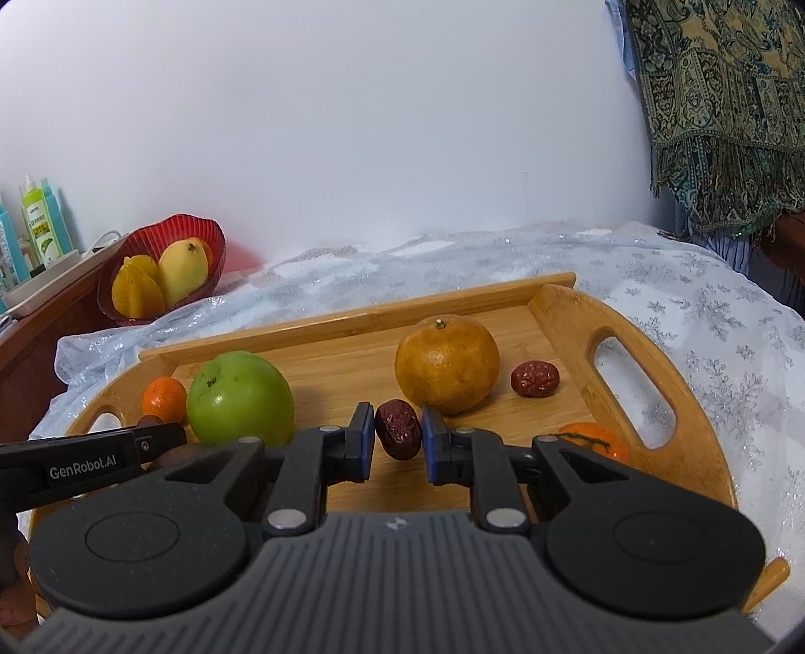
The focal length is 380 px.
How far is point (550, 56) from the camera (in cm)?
44.3
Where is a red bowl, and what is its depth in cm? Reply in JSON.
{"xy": [152, 239], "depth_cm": 52.4}
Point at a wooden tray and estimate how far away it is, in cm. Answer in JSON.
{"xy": [336, 361], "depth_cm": 25.8}
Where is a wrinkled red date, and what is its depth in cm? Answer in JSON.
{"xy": [532, 378], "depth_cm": 18.7}
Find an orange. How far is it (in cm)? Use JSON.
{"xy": [448, 359], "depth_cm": 17.5}
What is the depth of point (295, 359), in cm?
26.9
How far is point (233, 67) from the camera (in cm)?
45.5
